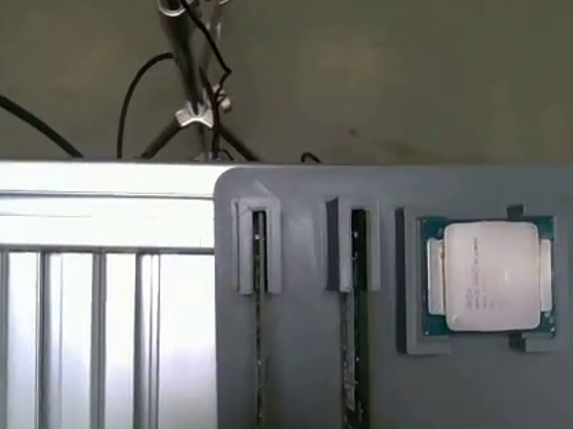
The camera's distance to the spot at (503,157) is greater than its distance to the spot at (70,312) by 92.6 cm.
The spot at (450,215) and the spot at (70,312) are 16.0 cm apart.
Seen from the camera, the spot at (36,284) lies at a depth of 21.6 cm.
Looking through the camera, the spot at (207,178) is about 22.5 cm away.
